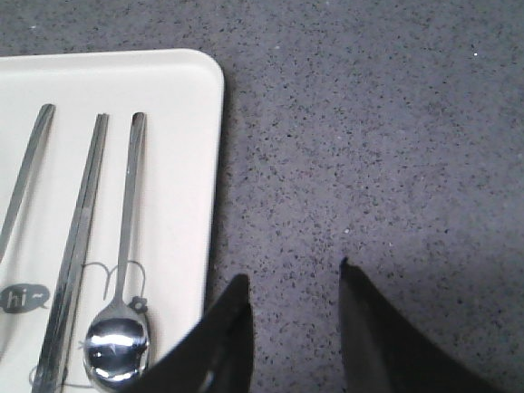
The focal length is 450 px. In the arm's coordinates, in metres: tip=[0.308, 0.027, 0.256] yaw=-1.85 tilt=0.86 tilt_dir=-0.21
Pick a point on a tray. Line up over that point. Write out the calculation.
Tray: pixel (176, 85)
Where the gripper would land: (321, 365)
Offset right in the picture ≈ -0.097 m
Offset up in the picture ≈ 0.195 m
Picture right, in the arm's axes = (cos(yaw), sin(yaw)) = (cos(-1.85), sin(-1.85)) = (-0.276, -0.961)
Picture up, in the arm's axes = (-sin(yaw), cos(yaw)) = (0.961, -0.276)
Move = offset right × picture right + offset up × picture up = -0.097 × (-0.276, -0.961) + 0.195 × (0.961, -0.276) = (0.214, 0.039) m
New position = tip + move = (0.308, 0.027) + (0.214, 0.039) = (0.522, 0.066) m
Distance to move = √(0.214² + 0.039²) = 0.218 m
Lined up before moving (within 0.02 m)? 0.218 ≥ 0.02, so no
